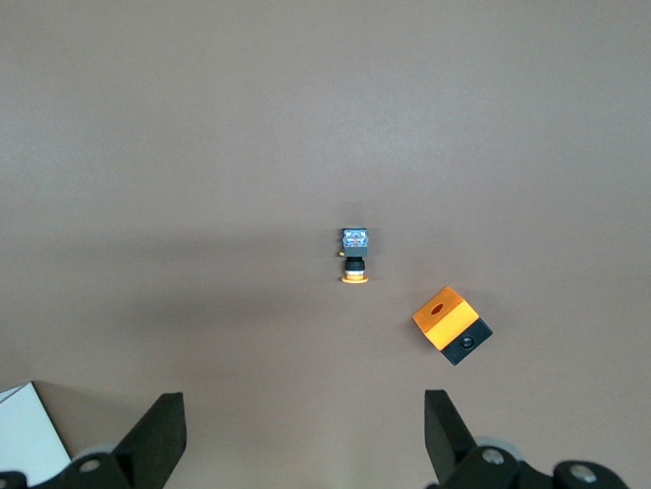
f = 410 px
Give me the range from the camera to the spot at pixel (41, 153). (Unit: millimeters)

Approx. 564mm

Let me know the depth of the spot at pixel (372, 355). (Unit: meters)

Approx. 0.626m

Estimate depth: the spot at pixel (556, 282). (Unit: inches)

Approx. 24.1in

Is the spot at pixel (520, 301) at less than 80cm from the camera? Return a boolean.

True

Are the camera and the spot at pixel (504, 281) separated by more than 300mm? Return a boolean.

True

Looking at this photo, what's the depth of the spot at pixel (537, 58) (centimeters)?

Approx. 55.6cm

